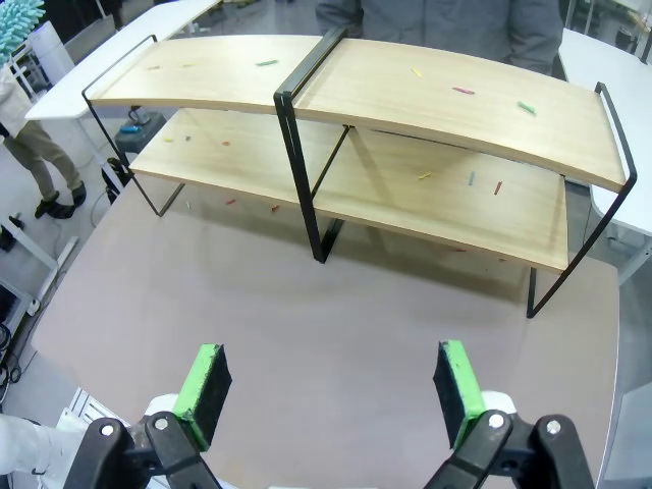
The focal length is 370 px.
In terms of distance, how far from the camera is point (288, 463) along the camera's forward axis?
0.499 m

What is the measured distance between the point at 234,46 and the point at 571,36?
1.462m

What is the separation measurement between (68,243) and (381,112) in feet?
7.300

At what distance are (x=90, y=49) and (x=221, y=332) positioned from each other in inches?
195.06

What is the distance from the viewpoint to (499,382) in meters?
0.524

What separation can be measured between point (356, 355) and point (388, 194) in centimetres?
26.2

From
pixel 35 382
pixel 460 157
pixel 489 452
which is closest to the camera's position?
pixel 489 452

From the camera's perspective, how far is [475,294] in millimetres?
610

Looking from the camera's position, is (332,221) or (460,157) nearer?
(460,157)

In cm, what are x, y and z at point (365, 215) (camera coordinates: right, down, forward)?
(5.6, -5.1, 53.1)

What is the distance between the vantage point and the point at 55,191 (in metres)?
2.045

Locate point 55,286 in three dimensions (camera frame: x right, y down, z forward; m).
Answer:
(-1.609, 0.216, 1.759)

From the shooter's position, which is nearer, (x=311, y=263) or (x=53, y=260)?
(x=311, y=263)

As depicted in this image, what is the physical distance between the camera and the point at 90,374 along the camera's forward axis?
0.602 m

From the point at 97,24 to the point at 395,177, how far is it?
587.0 centimetres

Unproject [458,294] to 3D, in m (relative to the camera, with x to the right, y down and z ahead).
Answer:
(0.232, 0.078, 0.615)

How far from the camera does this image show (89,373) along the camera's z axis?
0.603m

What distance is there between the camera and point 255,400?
55.8cm

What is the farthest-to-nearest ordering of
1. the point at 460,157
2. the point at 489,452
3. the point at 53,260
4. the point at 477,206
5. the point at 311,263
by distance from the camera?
the point at 53,260 → the point at 311,263 → the point at 460,157 → the point at 477,206 → the point at 489,452

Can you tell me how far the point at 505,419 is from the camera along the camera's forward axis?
3.56 inches

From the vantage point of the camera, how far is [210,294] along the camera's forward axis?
67.2 centimetres

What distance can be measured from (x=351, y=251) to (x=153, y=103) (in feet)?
1.416

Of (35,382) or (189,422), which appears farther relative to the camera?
(35,382)
